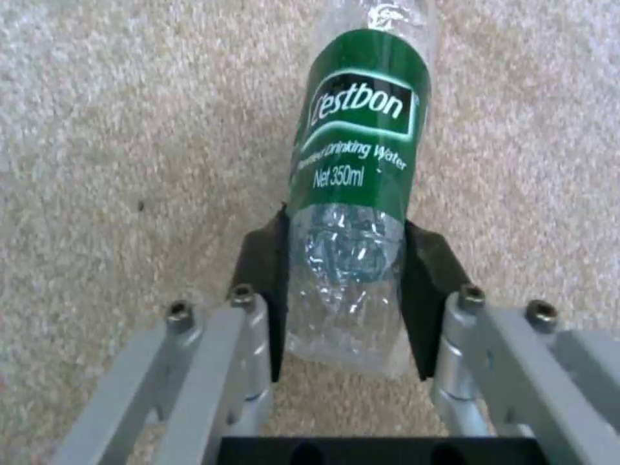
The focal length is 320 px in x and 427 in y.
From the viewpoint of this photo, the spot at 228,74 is 7 inches away.
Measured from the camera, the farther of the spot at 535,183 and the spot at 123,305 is the spot at 535,183.
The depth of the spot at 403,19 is 5 inches.
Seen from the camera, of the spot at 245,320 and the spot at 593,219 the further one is the spot at 593,219.
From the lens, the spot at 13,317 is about 5 inches away.
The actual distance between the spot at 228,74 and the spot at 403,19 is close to 4 inches.
